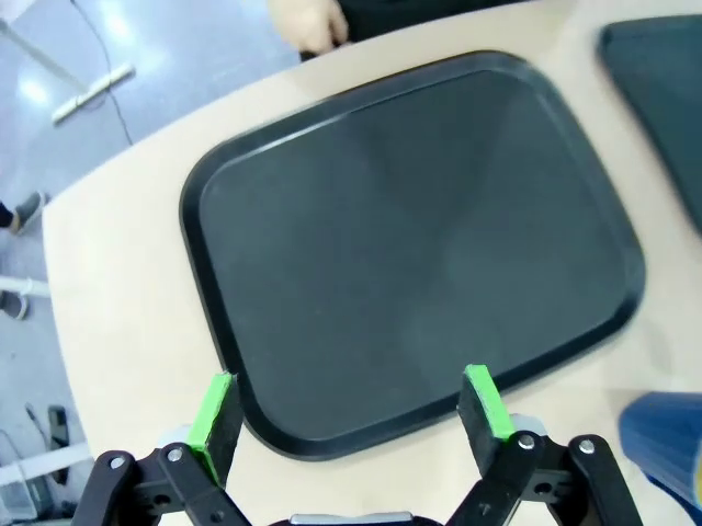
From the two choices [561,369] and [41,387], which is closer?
[561,369]

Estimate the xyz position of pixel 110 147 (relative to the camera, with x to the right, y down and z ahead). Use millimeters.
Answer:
(-988, -504, 1376)

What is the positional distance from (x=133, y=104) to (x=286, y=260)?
5.092 feet

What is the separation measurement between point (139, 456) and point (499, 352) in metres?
0.317

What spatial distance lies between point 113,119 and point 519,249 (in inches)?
67.37

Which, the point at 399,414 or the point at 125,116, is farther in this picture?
the point at 125,116

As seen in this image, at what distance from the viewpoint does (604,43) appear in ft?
0.990

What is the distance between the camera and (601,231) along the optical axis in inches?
11.05

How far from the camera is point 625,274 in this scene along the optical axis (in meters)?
0.272

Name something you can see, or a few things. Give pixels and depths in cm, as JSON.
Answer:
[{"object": "black tray", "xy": [405, 241], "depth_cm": 29.6}, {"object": "blue mug", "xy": [664, 434], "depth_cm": 18.8}, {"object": "pale table", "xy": [121, 318], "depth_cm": 31.6}]

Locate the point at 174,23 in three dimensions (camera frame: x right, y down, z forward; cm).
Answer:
(-80.2, -112.7, 144.6)

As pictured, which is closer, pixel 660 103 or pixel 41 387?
pixel 660 103

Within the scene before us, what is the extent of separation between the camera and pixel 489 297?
0.283 meters

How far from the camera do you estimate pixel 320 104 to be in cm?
31.4

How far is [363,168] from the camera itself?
0.310 m

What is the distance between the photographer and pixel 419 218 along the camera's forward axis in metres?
0.298

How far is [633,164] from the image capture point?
28.9 cm

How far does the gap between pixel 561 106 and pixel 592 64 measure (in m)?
0.089
